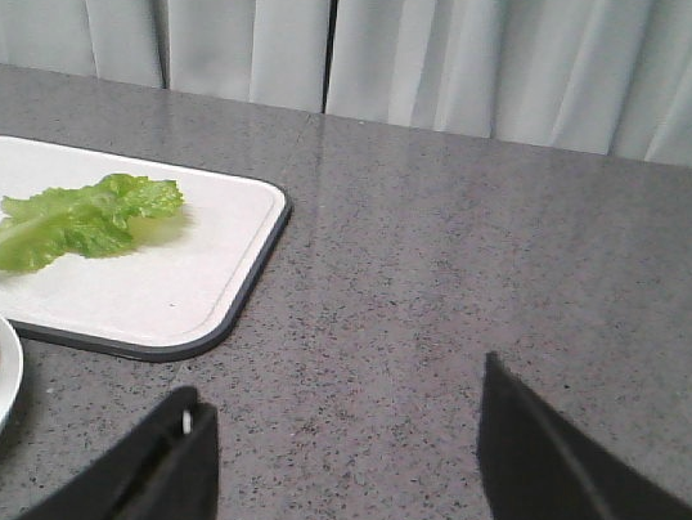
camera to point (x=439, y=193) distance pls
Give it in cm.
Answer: 61.3
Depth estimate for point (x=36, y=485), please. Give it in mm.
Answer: 302
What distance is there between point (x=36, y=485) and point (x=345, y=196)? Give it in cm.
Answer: 36.0
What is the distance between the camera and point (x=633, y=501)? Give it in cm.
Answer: 7.4
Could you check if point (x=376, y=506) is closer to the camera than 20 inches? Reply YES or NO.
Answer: YES
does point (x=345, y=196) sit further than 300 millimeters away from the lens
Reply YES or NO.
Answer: YES
